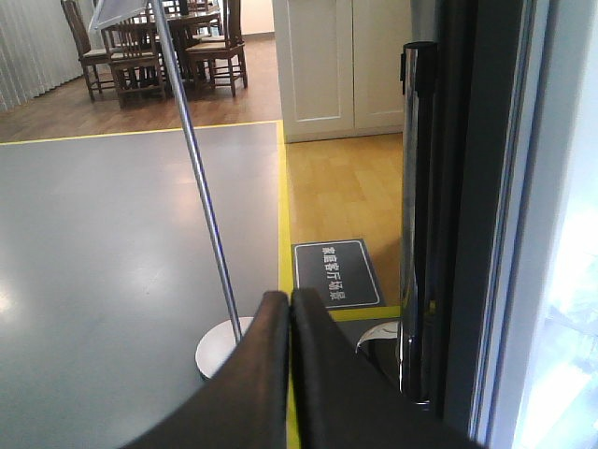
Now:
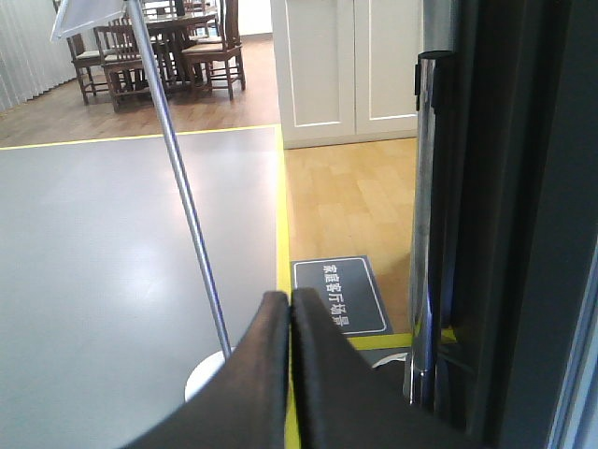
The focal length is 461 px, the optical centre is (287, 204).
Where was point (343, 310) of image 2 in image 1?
[340, 286]
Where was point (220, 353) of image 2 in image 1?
[228, 322]
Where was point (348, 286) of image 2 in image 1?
[345, 266]
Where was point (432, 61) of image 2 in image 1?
[415, 50]
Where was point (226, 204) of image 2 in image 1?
[230, 193]
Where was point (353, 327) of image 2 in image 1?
[349, 301]
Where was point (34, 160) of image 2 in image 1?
[44, 154]
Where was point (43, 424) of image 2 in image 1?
[65, 385]
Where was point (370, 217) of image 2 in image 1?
[367, 204]
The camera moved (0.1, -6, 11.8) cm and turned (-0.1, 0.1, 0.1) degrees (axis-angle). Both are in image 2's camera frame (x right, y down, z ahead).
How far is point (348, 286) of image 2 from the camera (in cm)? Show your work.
In image 1: (345, 266)
Lens distortion: small
Without the rotation = (345, 266) rotated by (0.1, -0.1, -0.1) degrees = (344, 265)
Parallax in y = 265 - 286 = -21 px
Pixels from centre = 265 - 204 = 61 px
Depth = (focal length * move down - pixels from centre * move ahead) / parallax = (461 * (-6) - 61 * 11.8) / (-21) = (-2766 - 719.8) / (-21) = -3485.8 / (-21) = 166.0 cm
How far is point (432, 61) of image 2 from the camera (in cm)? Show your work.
In image 1: (415, 50)
Lens distortion: small
Without the rotation = (415, 50) rotated by (0.1, -0.1, -0.1) degrees = (414, 49)
Parallax in x = 414 - 432 = -18 px
Pixels from centre = 414 - 287 = 127 px
Depth = (focal length * move right - pixels from centre * move ahead) / parallax = (461 * 0.1 - 127 * 11.8) / (-18) = (46.1 - 1498.6) / (-18) = -1452.5 / (-18) = 80.7 cm
